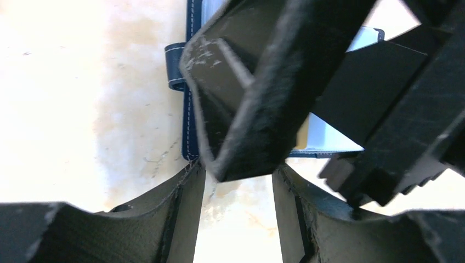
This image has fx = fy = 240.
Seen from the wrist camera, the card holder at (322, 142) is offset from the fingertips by 6.5 centimetres right.
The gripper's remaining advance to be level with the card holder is 2.8 centimetres.
